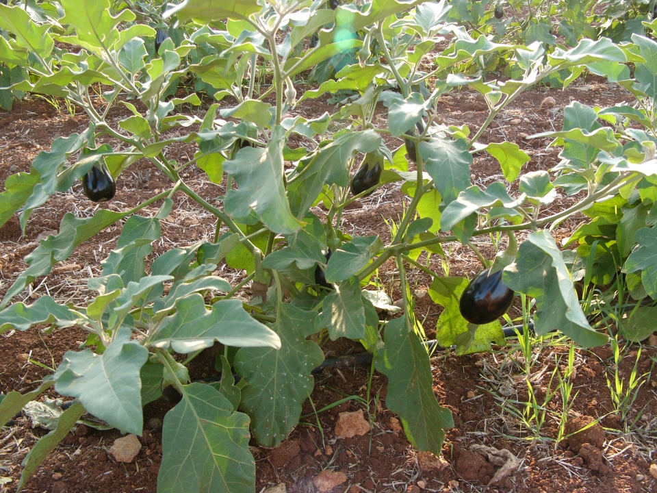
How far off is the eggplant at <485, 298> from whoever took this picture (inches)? Its depth is about 43.7in.
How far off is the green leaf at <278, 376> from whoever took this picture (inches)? Its depth is about 44.8in.
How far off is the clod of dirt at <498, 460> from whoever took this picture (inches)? Its depth is about 46.7in.
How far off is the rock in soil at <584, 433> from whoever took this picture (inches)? Its depth is about 48.0in.
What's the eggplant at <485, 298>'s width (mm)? My estimate is 70mm.
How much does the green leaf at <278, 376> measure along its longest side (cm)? Roughly 19.4cm.
